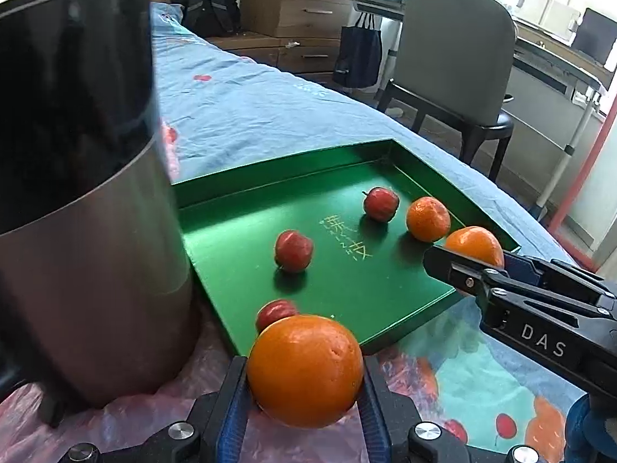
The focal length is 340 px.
Q: Is the orange at x=304, y=363 less than 8.3 cm wide from edge to edge?
A: yes
Q: Against the orange at x=304, y=363 as a reference, what is the depth of the green tray at x=366, y=277 relative to the camera? Answer farther or closer.
A: farther
Q: To be placed on the orange at x=304, y=363, does the green tray at x=366, y=277 have to go down or up in the frame?
A: down
